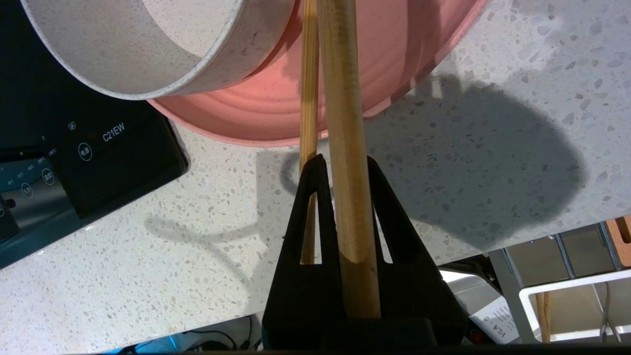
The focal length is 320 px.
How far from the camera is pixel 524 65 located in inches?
5.31

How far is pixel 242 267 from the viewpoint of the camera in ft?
0.70

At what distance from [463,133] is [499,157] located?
0.02 meters

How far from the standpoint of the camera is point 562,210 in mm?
139

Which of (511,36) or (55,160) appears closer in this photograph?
(511,36)

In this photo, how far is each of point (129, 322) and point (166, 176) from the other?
14.3 centimetres

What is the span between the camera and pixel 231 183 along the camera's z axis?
0.20 metres

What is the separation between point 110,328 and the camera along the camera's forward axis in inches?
10.59

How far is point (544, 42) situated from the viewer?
0.429 feet

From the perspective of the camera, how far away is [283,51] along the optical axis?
0.16 metres

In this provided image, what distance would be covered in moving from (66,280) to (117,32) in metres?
0.22

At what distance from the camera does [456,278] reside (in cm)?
65.9

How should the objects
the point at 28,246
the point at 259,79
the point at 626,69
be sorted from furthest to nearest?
the point at 28,246, the point at 259,79, the point at 626,69

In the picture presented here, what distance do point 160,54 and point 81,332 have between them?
260 millimetres

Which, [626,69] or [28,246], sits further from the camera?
[28,246]

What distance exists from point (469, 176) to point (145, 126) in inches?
7.39

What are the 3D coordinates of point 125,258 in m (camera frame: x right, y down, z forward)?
(-0.146, 0.061, 0.246)

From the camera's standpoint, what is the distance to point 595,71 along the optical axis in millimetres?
127

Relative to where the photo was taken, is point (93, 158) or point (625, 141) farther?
point (93, 158)

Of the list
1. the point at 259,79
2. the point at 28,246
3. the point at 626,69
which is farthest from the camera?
the point at 28,246

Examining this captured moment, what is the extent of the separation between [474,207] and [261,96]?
12.2 centimetres

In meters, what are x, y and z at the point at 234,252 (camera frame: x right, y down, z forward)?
(-0.053, 0.048, 0.212)

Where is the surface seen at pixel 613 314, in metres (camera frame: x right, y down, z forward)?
(0.343, 0.154, 0.360)
